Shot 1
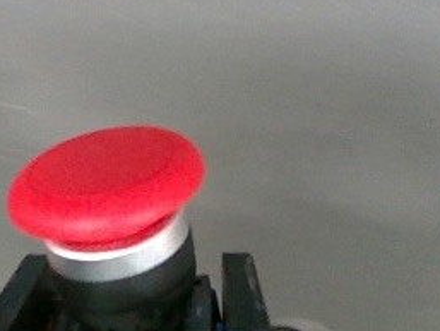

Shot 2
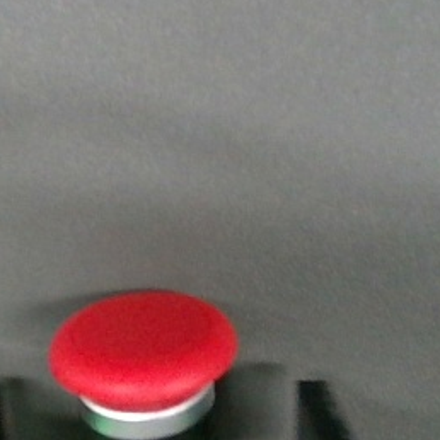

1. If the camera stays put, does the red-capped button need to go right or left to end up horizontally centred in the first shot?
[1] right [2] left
1
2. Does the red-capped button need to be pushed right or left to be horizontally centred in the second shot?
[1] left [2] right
2
